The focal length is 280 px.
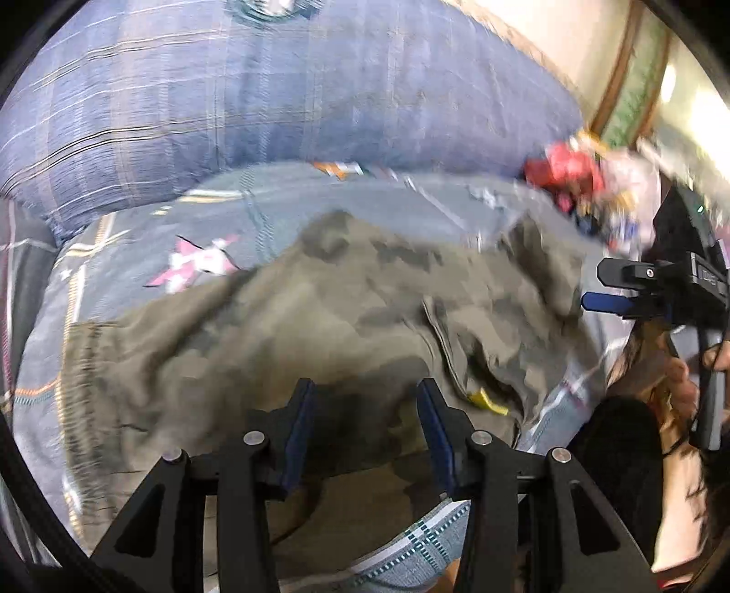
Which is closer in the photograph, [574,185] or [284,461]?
[284,461]

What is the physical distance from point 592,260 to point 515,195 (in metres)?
0.210

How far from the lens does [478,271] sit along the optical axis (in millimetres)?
225

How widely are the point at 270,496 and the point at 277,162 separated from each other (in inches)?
17.31

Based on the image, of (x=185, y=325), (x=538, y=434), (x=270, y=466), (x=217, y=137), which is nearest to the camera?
(x=270, y=466)

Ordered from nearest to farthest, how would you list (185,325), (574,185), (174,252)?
1. (185,325)
2. (174,252)
3. (574,185)

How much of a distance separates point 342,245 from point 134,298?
0.191m

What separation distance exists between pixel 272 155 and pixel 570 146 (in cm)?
87.0

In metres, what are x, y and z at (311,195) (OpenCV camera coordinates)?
(-0.065, -0.148, 0.330)

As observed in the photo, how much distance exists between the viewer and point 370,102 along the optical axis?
1.254 feet

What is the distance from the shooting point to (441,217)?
13.37 inches

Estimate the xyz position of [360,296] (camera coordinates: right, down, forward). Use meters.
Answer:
(-0.002, -0.010, 0.178)

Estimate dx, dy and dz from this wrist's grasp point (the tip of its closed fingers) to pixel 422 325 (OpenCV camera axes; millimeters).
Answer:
(37, -27, 39)

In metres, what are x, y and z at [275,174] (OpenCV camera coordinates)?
(-0.126, -0.199, 0.358)

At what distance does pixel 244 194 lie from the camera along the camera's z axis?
315mm

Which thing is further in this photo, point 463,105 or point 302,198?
point 463,105

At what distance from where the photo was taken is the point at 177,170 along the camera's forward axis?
30.3 centimetres

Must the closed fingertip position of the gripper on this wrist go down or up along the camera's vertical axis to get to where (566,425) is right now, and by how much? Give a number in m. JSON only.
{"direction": "down", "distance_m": 0.073}

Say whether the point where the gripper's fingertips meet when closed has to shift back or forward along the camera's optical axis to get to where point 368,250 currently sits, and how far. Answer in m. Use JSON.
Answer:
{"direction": "forward", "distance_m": 0.071}

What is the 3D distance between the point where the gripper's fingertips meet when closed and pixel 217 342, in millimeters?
96

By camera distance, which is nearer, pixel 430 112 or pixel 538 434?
pixel 538 434

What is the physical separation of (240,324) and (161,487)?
0.408 ft

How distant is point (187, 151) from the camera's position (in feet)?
0.961

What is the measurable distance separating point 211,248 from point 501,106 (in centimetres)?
72.8

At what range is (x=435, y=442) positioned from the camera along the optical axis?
8.3 centimetres

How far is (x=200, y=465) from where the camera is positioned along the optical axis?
0.210 ft

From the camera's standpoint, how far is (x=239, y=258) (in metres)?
0.230
